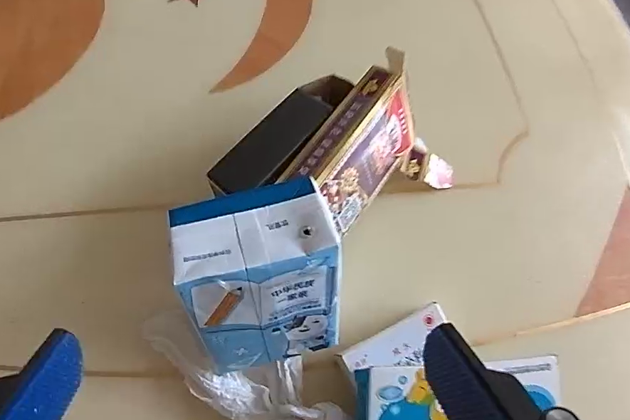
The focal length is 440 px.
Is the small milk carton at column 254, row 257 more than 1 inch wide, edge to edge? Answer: yes
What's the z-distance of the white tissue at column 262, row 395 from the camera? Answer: 8.4 inches
